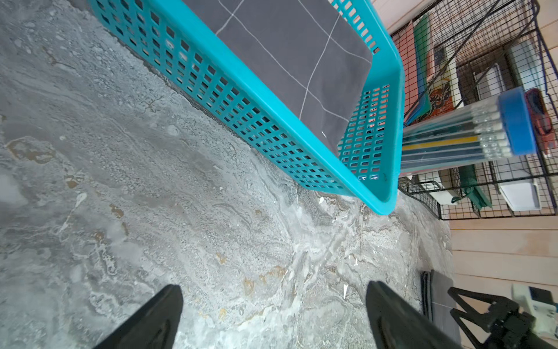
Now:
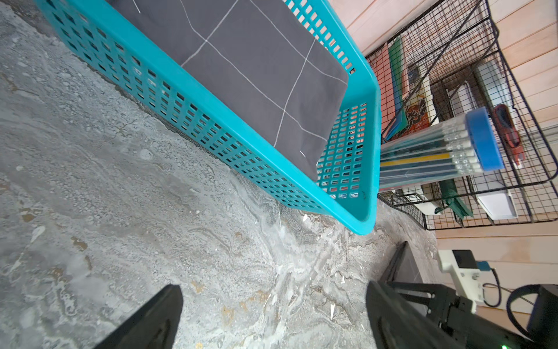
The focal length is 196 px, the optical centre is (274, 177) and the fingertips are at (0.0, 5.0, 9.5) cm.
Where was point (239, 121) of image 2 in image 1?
[271, 94]
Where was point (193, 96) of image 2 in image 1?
[228, 67]
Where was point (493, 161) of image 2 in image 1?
[525, 145]
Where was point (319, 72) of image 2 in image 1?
[343, 50]
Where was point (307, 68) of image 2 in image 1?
[330, 46]
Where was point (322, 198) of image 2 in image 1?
[346, 176]
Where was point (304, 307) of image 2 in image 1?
[319, 284]
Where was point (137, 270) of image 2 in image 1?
[167, 238]
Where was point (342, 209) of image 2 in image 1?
[365, 188]
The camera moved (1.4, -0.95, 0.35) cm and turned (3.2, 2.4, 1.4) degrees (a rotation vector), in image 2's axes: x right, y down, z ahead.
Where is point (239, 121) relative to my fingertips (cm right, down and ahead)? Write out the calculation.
Match in image 1: (271, 94)
Lens distortion: small
Without the rotation = (271, 94) rotated by (-3.2, -2.4, -1.4) degrees = (261, 107)
Parallax in x = 261 - 239 = 22 px
Pixels from centre = 261 - 274 = -13 px
Depth = (focal length × move right - pixels from centre × move ahead) / parallax = (196 × 1.4 - (-13) × 0.35) / 22 = (274.4 - (-4.55)) / 22 = 278.95 / 22 = 12.7 cm
Right of the camera ≈ -2.3 cm
Down from the camera ≈ -3.4 cm
From the fingertips = (right, down, depth) - fingertips = (-2.3, -3.4, 12.7) - (0.0, 5.0, 9.5) = (-2.3, -8.4, 3.2) cm
If I closed now, would that point be between the fingertips? no
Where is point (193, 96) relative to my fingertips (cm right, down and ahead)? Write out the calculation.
Match in image 1: (228, 67)
Lens distortion: small
Without the rotation = (228, 67) rotated by (-3.2, -2.4, -1.4) degrees = (218, 81)
Parallax in x = 218 - 193 = 25 px
Pixels from centre = 218 - 274 = -56 px
Depth = (focal length × move right - pixels from centre × move ahead) / parallax = (196 × 1.4 - (-56) × 0.35) / 25 = (274.4 - (-19.6)) / 25 = 294 / 25 = 11.8 cm
Right of the camera ≈ -4.9 cm
Down from the camera ≈ -4.6 cm
From the fingertips = (right, down, depth) - fingertips = (-4.9, -4.6, 11.8) - (0.0, 5.0, 9.5) = (-4.9, -9.6, 2.3) cm
If I closed now, would that point be between the fingertips? no
